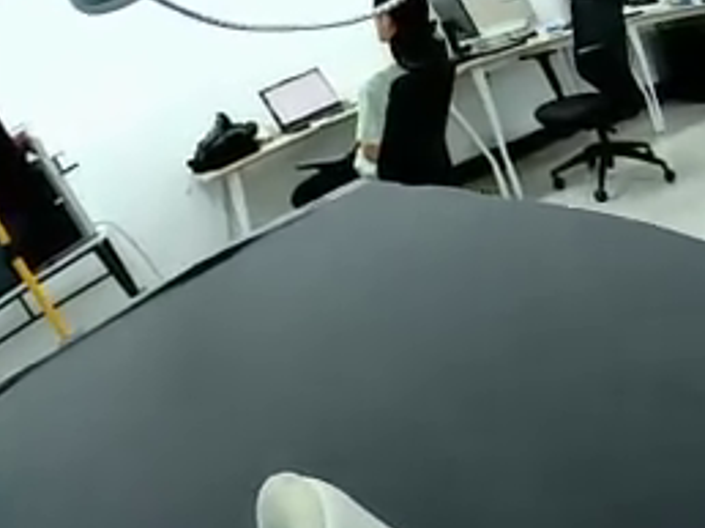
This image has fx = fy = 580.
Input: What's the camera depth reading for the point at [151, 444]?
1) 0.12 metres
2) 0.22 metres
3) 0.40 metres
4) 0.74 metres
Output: 3
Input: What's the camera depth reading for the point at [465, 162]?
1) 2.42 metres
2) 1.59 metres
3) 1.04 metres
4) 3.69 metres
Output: 4
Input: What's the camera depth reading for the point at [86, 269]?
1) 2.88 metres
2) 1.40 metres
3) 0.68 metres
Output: 1
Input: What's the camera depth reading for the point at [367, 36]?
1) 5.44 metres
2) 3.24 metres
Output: 2
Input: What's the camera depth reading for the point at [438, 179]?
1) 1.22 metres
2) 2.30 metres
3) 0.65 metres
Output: 2
